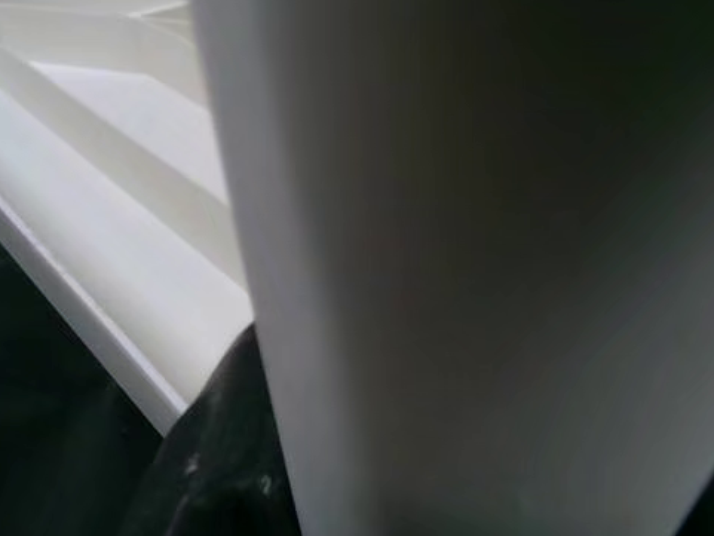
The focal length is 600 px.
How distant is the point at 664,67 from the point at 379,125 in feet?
0.07

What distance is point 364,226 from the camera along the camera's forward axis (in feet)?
0.18

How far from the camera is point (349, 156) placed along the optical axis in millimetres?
51

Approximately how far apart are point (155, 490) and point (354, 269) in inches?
1.14

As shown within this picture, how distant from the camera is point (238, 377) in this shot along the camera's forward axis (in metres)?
0.07

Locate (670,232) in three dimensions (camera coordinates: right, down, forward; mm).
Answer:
(27, -3, 49)

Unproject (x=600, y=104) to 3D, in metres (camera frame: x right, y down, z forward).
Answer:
(0.018, -0.012, 0.044)

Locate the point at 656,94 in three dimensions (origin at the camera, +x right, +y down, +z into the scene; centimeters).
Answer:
(2.3, -1.3, 4.3)

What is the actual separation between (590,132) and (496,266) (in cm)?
1.4

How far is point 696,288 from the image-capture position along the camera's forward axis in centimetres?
5.3

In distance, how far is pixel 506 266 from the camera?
5.1cm

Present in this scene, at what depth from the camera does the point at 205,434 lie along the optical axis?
0.06 metres

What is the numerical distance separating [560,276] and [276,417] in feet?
0.11

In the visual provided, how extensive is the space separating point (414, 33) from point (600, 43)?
1.4 centimetres

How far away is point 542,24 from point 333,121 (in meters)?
0.02

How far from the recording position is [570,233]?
0.161 feet

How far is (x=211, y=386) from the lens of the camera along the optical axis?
68mm

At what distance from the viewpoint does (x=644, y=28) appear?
0.04 m
